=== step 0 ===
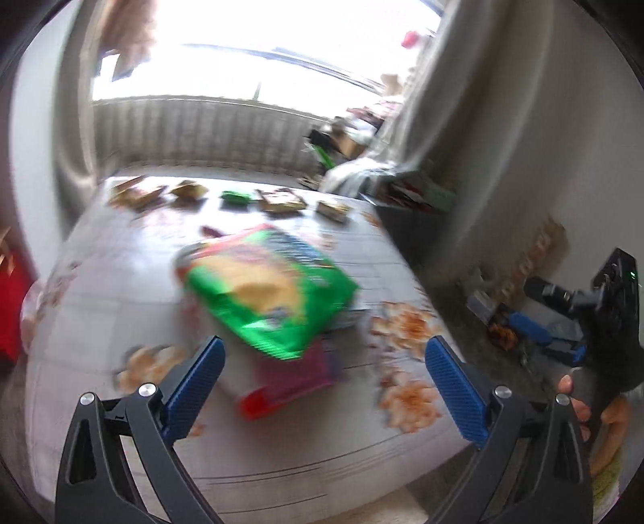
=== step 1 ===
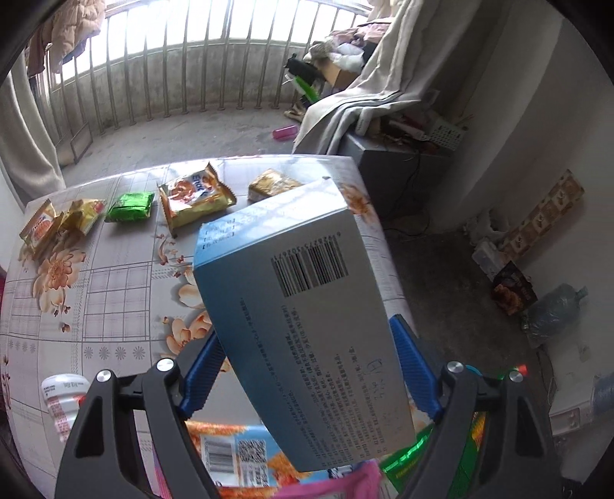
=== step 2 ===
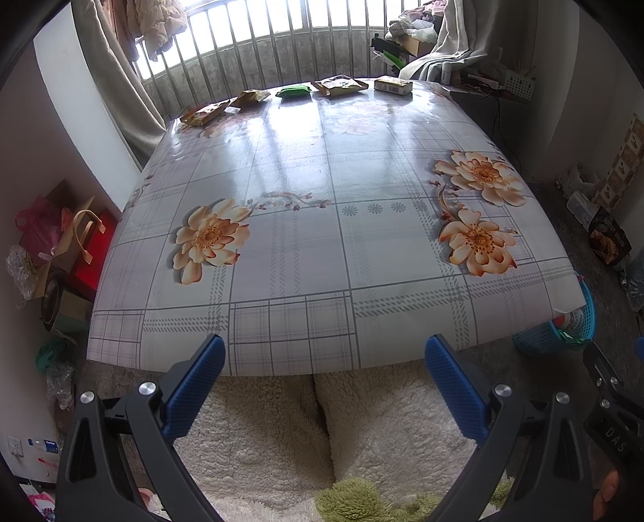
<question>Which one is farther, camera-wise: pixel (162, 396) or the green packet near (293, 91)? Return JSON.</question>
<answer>{"value": "green packet near (293, 91)"}</answer>
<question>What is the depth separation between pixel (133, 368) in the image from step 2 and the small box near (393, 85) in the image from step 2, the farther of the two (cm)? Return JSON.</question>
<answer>{"value_cm": 23.6}</answer>
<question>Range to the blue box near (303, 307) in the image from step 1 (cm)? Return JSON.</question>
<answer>{"value_cm": 8.0}</answer>
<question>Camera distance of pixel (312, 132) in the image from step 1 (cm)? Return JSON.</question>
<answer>{"value_cm": 77.5}</answer>
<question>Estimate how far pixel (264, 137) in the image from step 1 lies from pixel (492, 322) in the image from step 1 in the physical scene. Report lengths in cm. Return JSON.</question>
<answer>{"value_cm": 169.7}</answer>
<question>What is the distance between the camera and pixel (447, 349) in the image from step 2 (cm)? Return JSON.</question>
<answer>{"value_cm": 9.1}</answer>
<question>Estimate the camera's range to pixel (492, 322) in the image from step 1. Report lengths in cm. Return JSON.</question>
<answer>{"value_cm": 90.9}</answer>
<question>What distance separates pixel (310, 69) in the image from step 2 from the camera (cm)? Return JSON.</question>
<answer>{"value_cm": 156.4}</answer>
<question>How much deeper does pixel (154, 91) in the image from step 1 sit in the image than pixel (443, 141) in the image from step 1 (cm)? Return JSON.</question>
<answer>{"value_cm": 33.7}</answer>
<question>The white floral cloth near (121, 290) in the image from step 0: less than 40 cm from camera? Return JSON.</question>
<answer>{"value": true}</answer>
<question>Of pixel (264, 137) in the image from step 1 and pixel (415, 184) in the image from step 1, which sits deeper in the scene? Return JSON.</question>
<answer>{"value": "pixel (264, 137) in the image from step 1"}</answer>
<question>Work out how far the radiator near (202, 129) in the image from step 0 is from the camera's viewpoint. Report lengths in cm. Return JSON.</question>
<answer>{"value_cm": 160.9}</answer>
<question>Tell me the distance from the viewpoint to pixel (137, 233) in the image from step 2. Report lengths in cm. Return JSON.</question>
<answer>{"value_cm": 27.6}</answer>
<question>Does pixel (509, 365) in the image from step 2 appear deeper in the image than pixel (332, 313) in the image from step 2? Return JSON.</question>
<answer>{"value": true}</answer>
